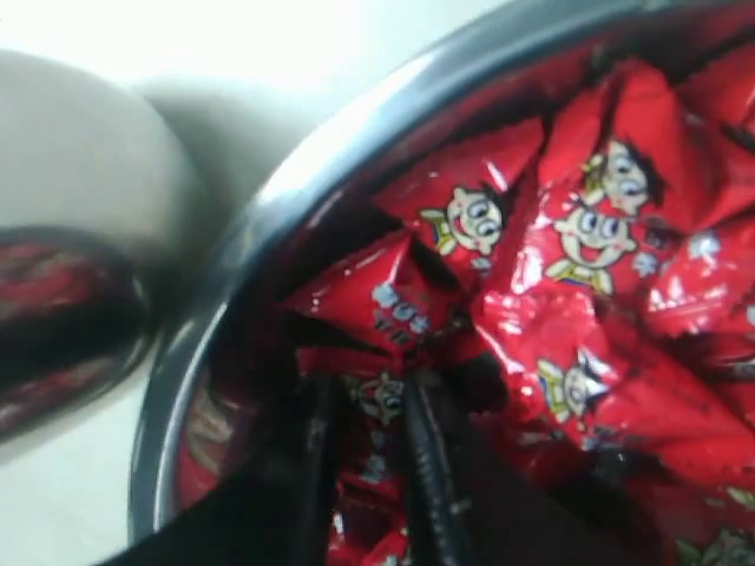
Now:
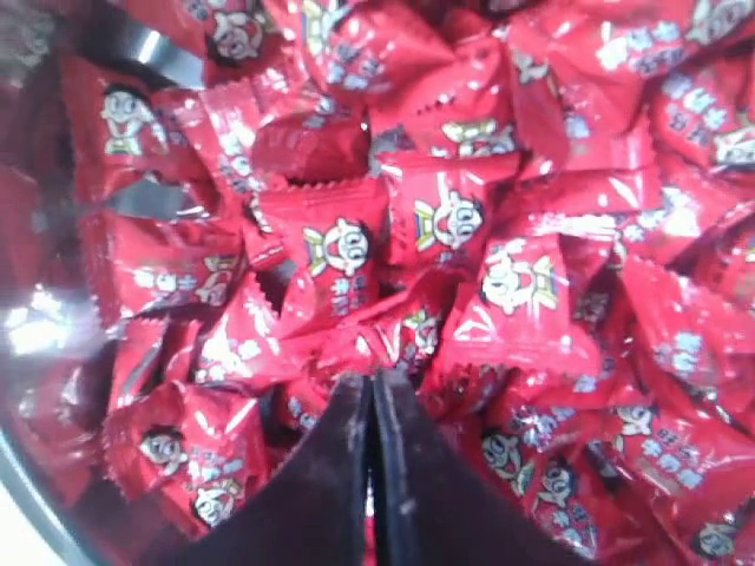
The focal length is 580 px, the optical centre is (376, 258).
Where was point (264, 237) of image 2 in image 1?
hidden
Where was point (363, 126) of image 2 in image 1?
hidden
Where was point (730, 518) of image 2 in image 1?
out of view
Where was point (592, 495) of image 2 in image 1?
out of view
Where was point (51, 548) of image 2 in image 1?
out of view
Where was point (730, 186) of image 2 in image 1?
out of view
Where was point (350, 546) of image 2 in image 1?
on the gripper
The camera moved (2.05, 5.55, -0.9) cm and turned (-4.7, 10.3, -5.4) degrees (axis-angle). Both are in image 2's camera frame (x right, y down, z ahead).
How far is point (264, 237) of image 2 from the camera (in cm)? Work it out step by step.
In image 1: hidden, so can't triangulate
Estimated depth ≈ 13.9 cm
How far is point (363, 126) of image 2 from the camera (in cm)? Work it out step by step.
In image 1: hidden, so can't triangulate
Estimated depth ≈ 12.6 cm
